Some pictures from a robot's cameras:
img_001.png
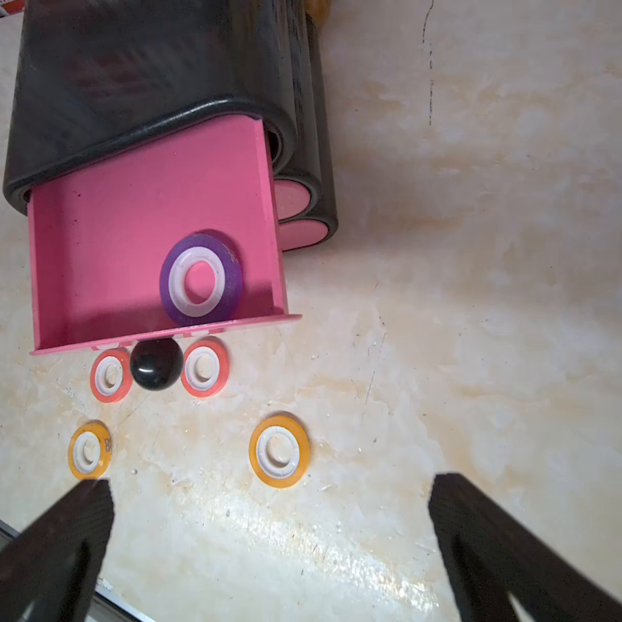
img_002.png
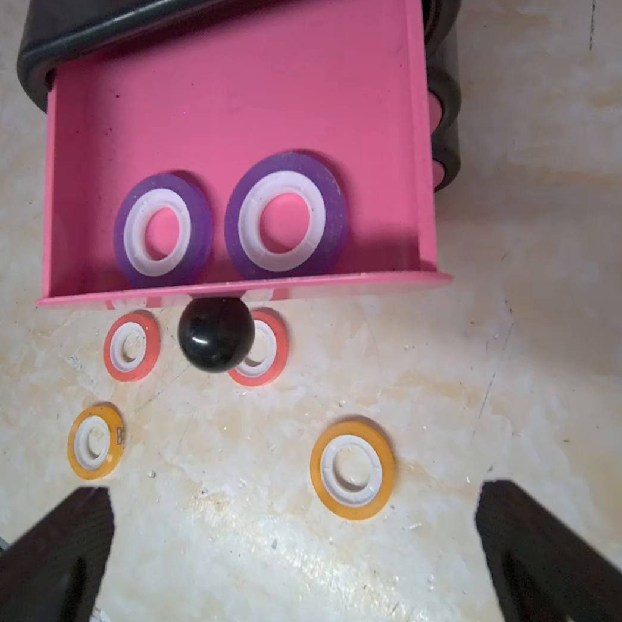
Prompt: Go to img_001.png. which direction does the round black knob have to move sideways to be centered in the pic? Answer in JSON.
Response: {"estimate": "right"}

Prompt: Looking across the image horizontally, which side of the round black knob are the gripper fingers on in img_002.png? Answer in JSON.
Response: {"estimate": "right"}

